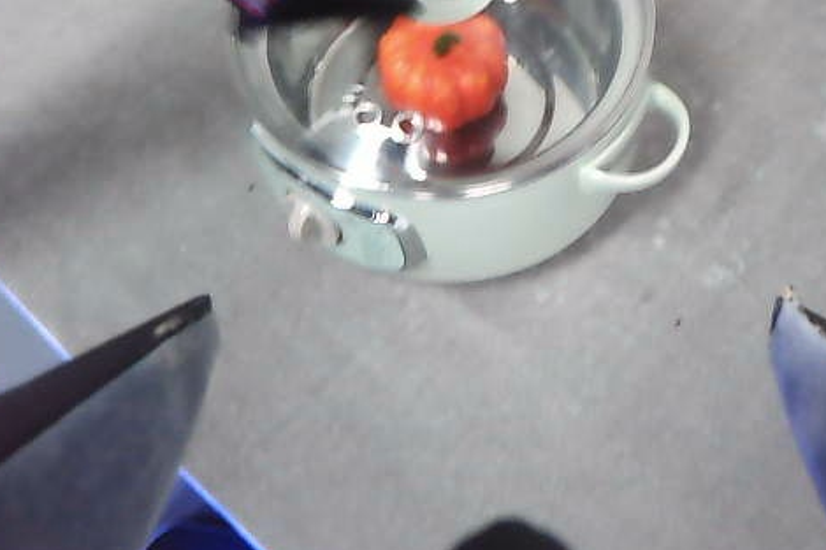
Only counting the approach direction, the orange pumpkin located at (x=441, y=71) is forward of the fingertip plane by 0.343 m.
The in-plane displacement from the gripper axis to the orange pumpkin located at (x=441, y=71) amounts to 0.032 m to the left and 0.046 m down.
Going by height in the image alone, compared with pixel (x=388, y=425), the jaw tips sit higher.
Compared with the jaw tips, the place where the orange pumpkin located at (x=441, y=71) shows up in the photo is higher.
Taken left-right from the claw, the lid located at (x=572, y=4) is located 0.050 m to the right.
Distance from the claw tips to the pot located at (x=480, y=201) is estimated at 0.264 m.
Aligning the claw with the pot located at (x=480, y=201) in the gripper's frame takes 0.008 m to the left and 0.089 m down.
